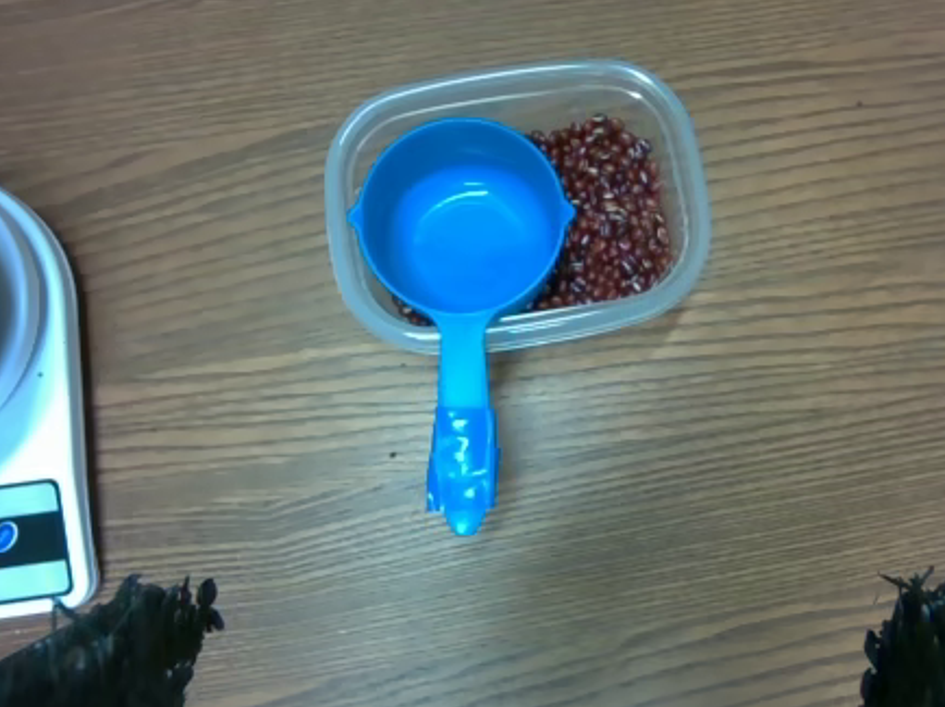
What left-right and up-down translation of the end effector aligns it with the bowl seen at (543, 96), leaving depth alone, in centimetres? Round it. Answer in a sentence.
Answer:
For the TCP to aim directly at the bowl seen at (543, 96), the required in-plane correction is 0 centimetres to the left and 5 centimetres up.
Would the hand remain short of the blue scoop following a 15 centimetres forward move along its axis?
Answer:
Yep
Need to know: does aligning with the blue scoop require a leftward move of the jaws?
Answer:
Yep
